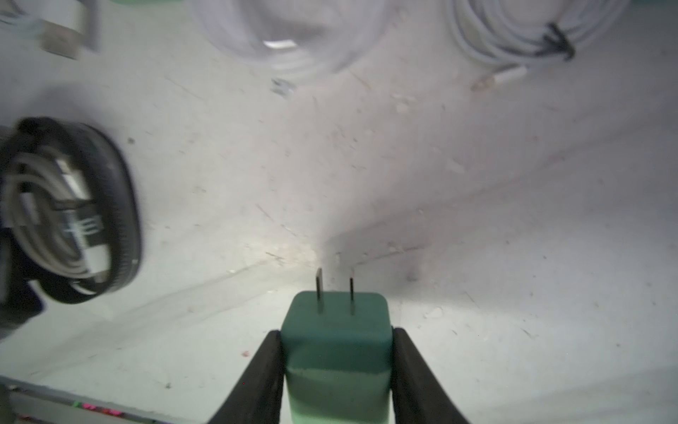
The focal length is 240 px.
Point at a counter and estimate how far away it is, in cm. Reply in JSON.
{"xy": [477, 220], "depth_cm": 11.6}
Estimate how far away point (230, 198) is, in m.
0.135
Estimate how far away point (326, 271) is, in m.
0.134
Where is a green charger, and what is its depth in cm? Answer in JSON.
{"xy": [337, 352], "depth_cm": 8.2}
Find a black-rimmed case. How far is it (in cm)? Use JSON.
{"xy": [73, 209], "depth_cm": 12.3}
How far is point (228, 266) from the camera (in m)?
0.144
